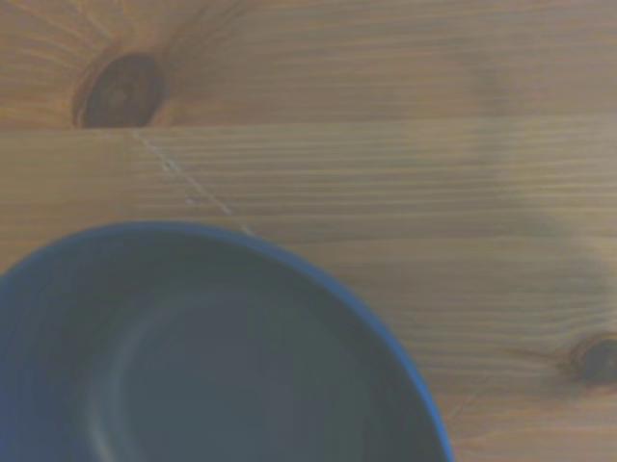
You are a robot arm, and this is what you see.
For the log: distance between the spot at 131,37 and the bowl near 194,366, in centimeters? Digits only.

9.7

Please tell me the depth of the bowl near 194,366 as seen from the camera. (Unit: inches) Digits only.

7.0

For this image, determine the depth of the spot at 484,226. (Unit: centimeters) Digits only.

16.0

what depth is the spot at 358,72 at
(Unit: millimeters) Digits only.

159

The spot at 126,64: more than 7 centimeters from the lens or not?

Yes

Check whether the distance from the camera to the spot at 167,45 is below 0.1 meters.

No

